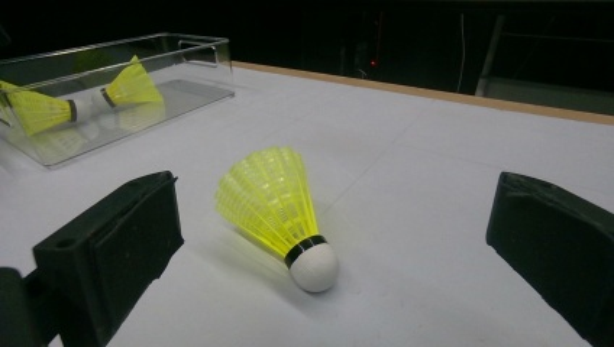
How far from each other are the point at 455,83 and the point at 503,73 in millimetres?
147

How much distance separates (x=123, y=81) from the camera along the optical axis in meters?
0.319

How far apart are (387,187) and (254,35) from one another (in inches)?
44.63

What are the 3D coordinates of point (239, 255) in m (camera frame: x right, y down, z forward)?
(-0.042, 0.052, 0.199)

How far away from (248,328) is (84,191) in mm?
201

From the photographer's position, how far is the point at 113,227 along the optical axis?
6.1 centimetres

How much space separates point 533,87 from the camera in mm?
1016

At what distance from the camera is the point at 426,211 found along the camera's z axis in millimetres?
230

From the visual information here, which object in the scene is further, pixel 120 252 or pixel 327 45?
pixel 327 45

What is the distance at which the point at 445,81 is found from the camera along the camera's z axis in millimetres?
1143

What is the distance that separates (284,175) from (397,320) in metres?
0.098

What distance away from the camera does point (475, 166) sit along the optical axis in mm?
279

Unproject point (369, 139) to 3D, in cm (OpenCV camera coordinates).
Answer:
(6.6, -3.5, 32.8)

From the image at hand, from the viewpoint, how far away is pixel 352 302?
0.168 meters

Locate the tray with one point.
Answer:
(180, 44)

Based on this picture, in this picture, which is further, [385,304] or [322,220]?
[322,220]

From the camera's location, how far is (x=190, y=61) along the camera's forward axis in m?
0.375

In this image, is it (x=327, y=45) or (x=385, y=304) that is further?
(x=327, y=45)
